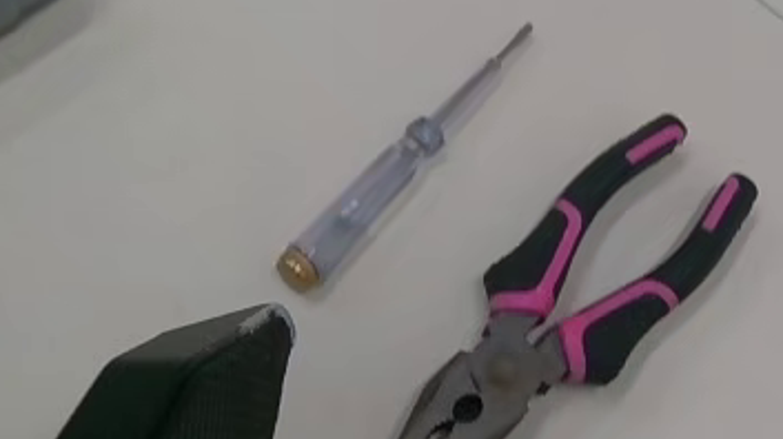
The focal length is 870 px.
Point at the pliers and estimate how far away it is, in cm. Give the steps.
Pixel: (471, 402)
Edge pixels: (496, 264), (615, 373)
Size in the image = √((615 - 496)² + (373 - 264)²) = 161 px
Actual size ≈ 4.8 cm
Distance from the camera = focal length × actual size / size in the image = 870 × 4.8 / 161 = 25.9 cm
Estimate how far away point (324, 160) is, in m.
0.273
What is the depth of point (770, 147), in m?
0.316
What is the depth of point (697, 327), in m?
0.277
